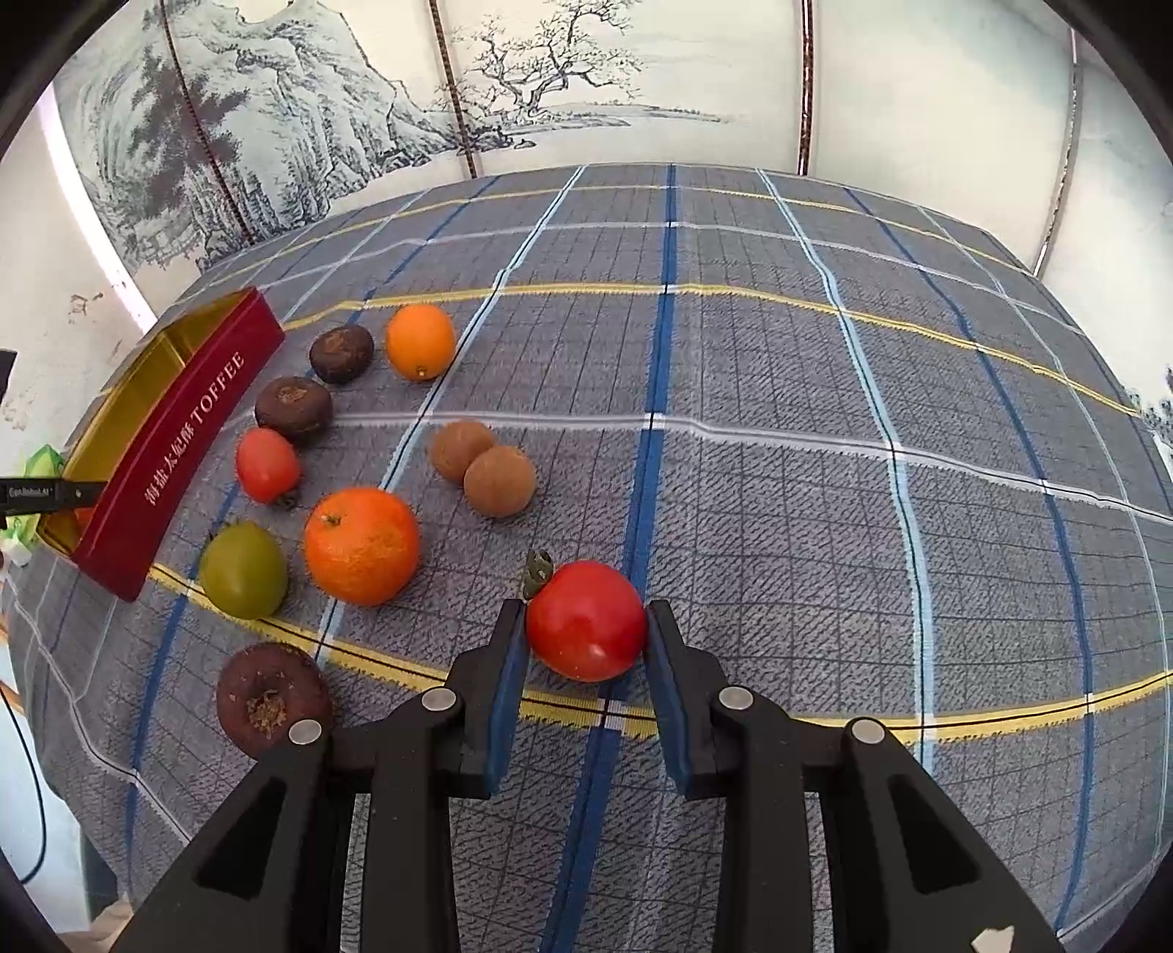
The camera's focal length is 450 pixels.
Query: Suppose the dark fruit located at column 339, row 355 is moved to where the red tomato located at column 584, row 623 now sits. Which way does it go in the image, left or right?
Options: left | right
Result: right
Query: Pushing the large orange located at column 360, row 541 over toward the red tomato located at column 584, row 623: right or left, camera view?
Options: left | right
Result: right
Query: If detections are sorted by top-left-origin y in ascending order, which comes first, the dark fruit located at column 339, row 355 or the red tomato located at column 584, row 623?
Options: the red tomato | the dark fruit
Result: the dark fruit
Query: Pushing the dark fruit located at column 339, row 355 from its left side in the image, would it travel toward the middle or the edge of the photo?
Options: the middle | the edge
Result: the middle
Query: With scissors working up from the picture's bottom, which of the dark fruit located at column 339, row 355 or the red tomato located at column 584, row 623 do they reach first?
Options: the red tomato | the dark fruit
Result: the red tomato
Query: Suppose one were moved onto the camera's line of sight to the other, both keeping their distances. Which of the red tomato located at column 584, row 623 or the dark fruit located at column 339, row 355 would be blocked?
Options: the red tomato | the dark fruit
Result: the dark fruit
